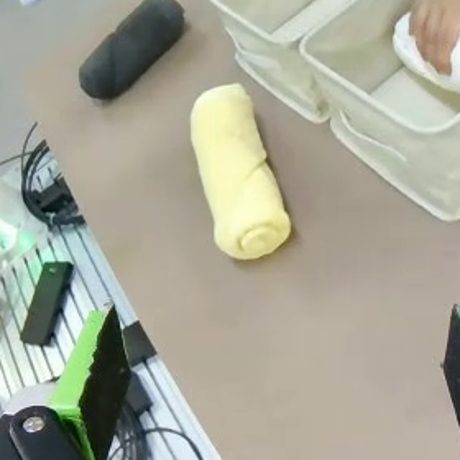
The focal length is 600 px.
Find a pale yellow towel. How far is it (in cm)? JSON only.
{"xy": [252, 224], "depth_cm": 62.6}
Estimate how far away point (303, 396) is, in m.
0.564
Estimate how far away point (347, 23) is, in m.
0.674
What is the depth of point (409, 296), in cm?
58.7
